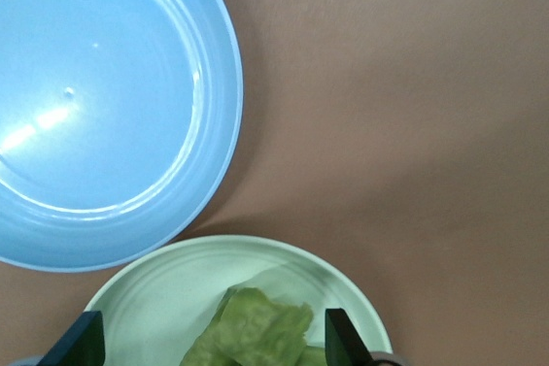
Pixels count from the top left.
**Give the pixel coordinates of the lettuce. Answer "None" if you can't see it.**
column 248, row 352

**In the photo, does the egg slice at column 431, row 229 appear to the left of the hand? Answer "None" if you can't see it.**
None

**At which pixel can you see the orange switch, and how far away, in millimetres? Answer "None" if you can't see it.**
None

